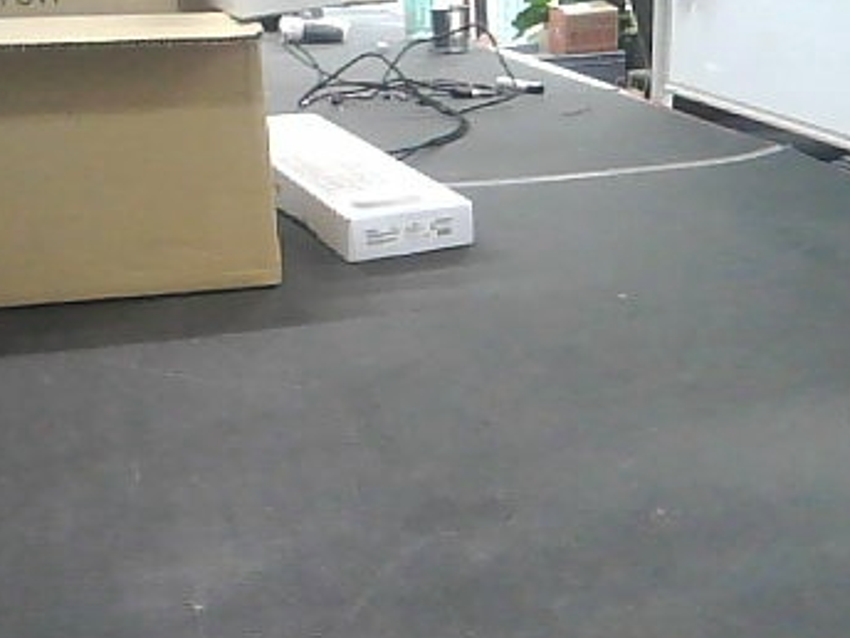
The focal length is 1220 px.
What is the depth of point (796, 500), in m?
0.74
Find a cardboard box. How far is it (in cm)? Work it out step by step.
Location: (58, 159)
Edges: (1, 24), (14, 303)
Size in pixels = √((14 − 1)² + (303 − 24)²) = 279 px
Real size ≈ 24.2 cm
Depth = focal length × real size ÷ size in pixels = 1220 × 24.2 ÷ 279 = 105.8 cm
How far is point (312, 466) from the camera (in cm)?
79.6
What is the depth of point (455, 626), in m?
0.62
